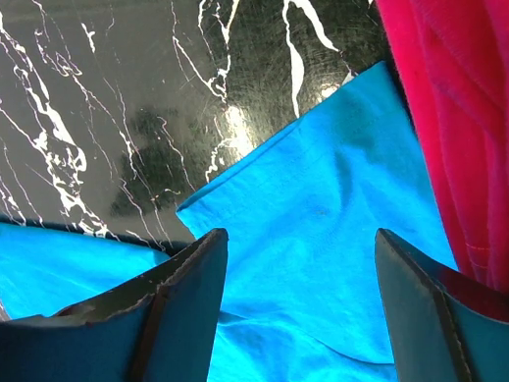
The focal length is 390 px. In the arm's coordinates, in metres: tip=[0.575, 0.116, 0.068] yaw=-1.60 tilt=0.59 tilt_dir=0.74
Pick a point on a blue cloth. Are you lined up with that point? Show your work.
Blue cloth: at (303, 348)
Where the gripper would land: (339, 186)
Offset right in the image ≈ -0.025 m
Offset up in the image ≈ -0.130 m
Image right, in the arm's axes = (cos(yaw), sin(yaw)) = (cos(-1.60), sin(-1.60)) = (-0.029, -1.000)
Image up, in the arm's axes = (-sin(yaw), cos(yaw)) = (1.000, -0.029)
Move = offset right · image right + offset up · image up = -0.025 · (-0.029, -1.000) + (-0.130) · (1.000, -0.029) = (-0.129, 0.029) m
Goal = tip + move = (0.575, 0.116) + (-0.129, 0.029) = (0.446, 0.145) m
Distance to move = √((-0.129)² + 0.029²) = 0.132 m
Lined up (within 0.02 m)? 0.132 ≥ 0.02, so no
